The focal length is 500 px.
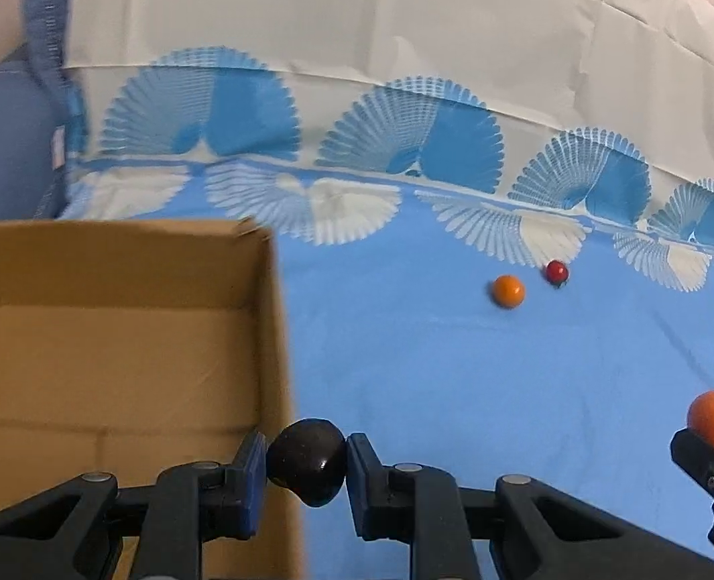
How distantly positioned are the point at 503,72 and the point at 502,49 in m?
0.034

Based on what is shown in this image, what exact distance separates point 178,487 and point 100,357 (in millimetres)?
366

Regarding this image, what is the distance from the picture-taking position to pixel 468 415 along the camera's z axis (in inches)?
18.32

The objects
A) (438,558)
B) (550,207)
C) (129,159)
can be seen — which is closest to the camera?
(438,558)

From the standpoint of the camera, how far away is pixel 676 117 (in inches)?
26.90

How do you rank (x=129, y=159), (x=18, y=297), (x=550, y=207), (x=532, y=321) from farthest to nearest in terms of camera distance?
(x=550, y=207)
(x=129, y=159)
(x=532, y=321)
(x=18, y=297)

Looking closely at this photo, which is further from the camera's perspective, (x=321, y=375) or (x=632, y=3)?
(x=632, y=3)

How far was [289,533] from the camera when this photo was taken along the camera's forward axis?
0.236 meters

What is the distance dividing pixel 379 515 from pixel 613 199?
81.5cm

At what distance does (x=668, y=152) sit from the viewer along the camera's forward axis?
715 mm

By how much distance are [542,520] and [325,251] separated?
521 millimetres

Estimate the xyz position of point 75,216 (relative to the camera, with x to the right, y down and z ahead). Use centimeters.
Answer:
(-36.6, -10.2, 57.5)

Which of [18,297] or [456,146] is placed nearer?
[18,297]

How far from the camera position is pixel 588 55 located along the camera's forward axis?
62.7cm

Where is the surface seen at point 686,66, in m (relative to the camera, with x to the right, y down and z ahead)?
(0.556, -0.378, 0.637)

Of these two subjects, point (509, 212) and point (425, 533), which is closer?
point (425, 533)

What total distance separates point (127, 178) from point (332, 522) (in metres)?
0.520

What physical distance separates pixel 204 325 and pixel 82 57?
41.3 cm

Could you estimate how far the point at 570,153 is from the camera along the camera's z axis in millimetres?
710

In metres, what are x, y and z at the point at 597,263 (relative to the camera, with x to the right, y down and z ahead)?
(0.362, -0.044, 0.687)

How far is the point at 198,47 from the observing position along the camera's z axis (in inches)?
22.00

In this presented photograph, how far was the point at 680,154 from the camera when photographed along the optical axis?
2.361ft

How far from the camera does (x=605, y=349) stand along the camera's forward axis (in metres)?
0.565
